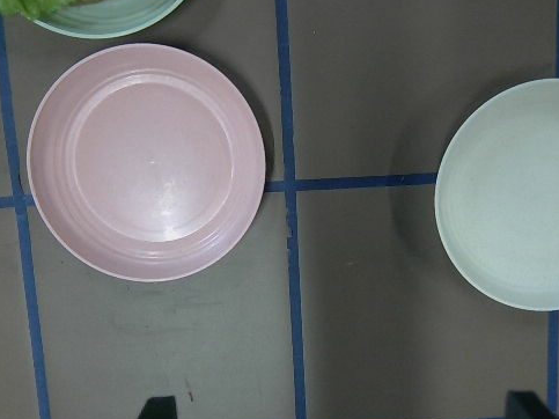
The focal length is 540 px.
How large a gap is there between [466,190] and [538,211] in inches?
2.74

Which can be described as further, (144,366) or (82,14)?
(144,366)

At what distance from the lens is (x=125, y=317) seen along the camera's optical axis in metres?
0.504

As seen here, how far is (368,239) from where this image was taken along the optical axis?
491mm

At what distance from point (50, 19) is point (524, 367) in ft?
1.743

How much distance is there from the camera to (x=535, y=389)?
507mm

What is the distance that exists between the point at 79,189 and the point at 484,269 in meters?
0.371

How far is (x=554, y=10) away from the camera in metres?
0.462

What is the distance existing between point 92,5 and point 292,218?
0.250 m

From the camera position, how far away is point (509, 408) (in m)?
0.142

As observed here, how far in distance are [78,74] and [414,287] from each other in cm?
35.5

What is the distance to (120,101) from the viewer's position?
0.479m

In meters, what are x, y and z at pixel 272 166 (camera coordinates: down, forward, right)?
(-0.039, 0.484, -0.006)

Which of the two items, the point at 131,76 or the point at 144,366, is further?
the point at 144,366

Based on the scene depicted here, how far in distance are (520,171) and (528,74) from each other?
0.086m

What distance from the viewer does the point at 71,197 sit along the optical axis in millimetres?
488

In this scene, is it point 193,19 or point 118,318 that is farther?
point 118,318

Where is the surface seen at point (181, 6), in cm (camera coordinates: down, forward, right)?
(-17.5, 46.8, -8.5)

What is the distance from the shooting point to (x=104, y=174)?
48.7 cm

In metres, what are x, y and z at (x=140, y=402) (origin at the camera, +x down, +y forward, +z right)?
(0.184, 0.515, -0.132)

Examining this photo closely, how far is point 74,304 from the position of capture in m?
0.503
